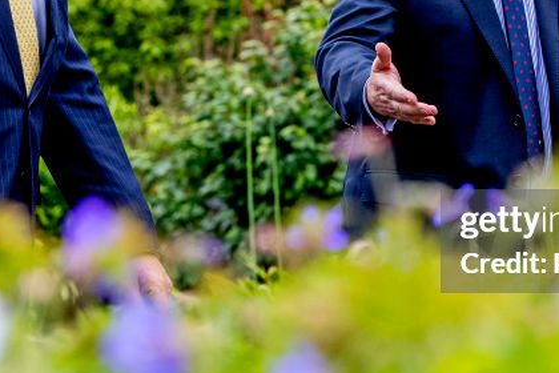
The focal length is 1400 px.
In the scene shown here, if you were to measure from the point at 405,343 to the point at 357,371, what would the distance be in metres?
0.04

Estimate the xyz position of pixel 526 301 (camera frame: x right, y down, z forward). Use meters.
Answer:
(0.21, 0.10, 1.23)

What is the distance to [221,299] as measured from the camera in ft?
5.28

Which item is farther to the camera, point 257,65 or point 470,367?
point 257,65

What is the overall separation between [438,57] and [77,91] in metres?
0.82

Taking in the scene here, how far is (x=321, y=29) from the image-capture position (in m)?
7.17

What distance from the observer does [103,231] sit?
4.64ft

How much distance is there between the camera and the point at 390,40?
3.21 m

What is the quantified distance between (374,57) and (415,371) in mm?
1961

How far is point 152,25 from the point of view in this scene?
1147cm

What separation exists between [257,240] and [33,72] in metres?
3.14

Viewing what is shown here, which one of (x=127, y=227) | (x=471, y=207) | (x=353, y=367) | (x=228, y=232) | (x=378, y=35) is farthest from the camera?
(x=228, y=232)

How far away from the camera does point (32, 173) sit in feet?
9.68

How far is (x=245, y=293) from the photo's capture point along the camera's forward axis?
75.4 inches

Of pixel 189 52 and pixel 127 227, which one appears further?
pixel 189 52

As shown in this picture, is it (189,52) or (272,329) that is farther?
(189,52)

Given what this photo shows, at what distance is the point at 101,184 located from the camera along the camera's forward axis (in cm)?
315

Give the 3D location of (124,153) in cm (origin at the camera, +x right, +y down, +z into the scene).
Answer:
(-36, -8, 324)

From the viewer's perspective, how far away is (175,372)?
1155 millimetres

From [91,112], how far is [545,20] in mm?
1068

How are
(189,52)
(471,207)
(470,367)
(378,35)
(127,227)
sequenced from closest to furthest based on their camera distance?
(470,367) → (127,227) → (471,207) → (378,35) → (189,52)

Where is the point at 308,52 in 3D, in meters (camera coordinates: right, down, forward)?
(0.15, -0.68, 7.09)

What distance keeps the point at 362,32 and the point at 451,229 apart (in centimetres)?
79
